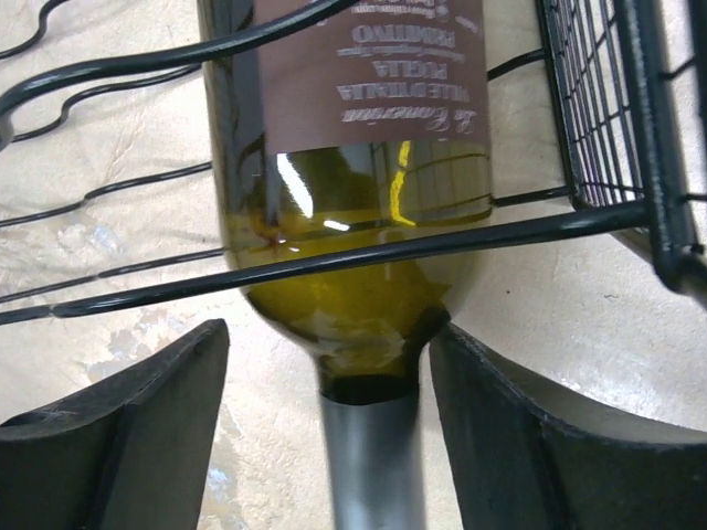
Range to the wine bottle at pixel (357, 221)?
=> approx. 98 mm
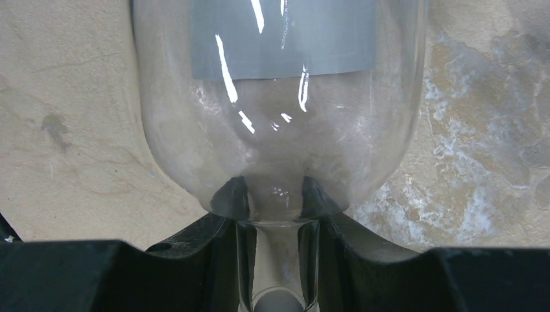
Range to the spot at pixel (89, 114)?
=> approx. 159 mm
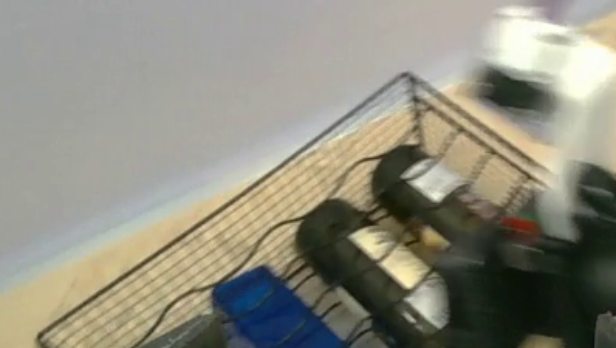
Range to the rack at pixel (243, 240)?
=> approx. 719 mm
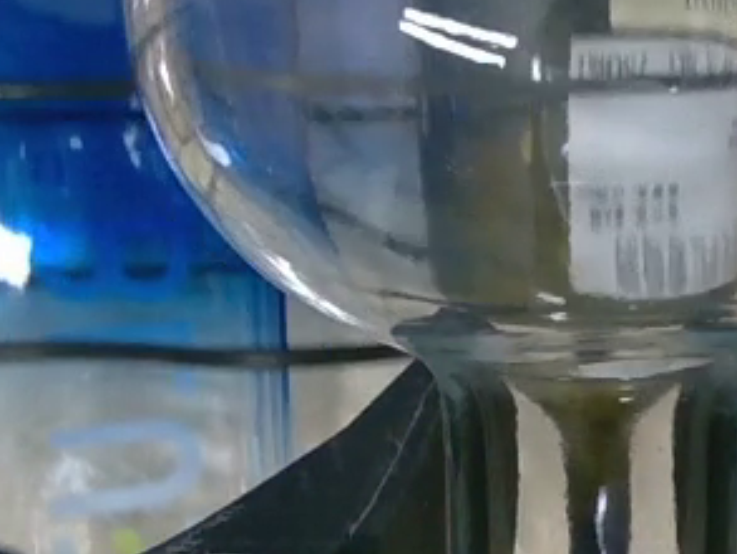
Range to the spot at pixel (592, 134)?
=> approx. 139 mm
